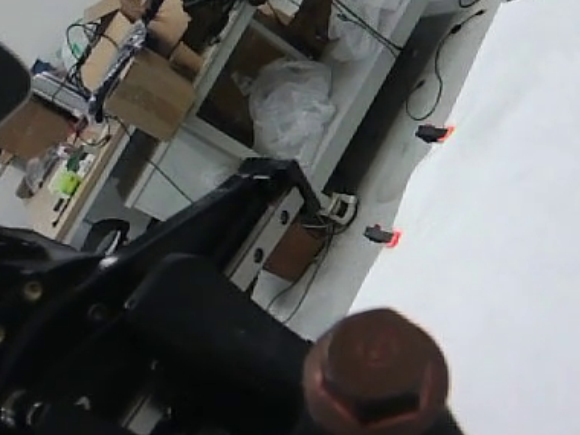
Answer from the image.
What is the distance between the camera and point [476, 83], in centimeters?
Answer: Around 78.3cm.
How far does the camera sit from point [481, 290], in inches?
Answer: Around 24.2in.
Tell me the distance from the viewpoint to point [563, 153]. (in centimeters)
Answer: Around 60.8cm.
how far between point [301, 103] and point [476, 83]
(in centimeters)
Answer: Around 188.5cm.
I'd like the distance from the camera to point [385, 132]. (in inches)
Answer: Around 104.3in.
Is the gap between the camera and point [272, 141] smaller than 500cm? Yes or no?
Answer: Yes.
